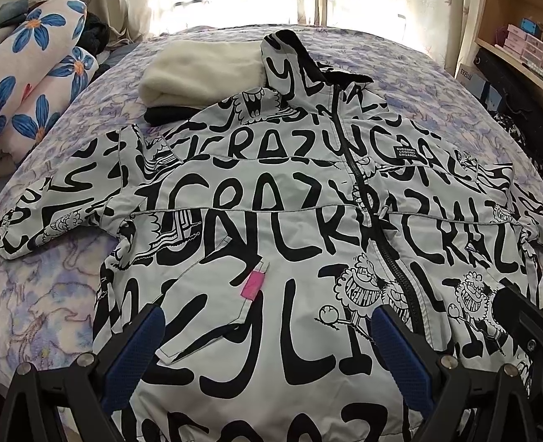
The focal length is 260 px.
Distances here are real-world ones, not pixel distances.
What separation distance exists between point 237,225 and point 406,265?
20.5 centimetres

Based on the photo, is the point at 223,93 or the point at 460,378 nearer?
the point at 460,378

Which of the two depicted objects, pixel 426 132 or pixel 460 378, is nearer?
pixel 460 378

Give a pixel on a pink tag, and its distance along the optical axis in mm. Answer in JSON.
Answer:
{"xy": [252, 284], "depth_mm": 253}

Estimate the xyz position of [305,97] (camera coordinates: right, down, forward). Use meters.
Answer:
(0.070, -0.251, 0.474)

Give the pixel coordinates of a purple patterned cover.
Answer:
(39, 295)

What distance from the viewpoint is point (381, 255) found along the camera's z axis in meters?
0.283

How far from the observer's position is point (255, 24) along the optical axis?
1.085m

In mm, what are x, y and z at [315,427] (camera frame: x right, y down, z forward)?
(36, 159, 149)

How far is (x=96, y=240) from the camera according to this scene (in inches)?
11.39

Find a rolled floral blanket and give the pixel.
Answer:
(6,96)

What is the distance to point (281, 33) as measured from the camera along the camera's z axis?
43.0 cm

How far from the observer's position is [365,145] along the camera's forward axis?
426 mm

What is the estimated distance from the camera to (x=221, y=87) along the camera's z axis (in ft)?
1.480

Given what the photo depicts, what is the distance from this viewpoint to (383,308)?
10.4cm

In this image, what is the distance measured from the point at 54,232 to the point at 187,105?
1.144 feet

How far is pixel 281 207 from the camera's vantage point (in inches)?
13.04

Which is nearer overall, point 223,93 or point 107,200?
point 107,200

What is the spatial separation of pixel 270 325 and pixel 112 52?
1.497 metres

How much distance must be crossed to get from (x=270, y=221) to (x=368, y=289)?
0.145 meters

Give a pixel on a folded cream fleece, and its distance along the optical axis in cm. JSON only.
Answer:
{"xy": [200, 71], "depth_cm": 46.3}
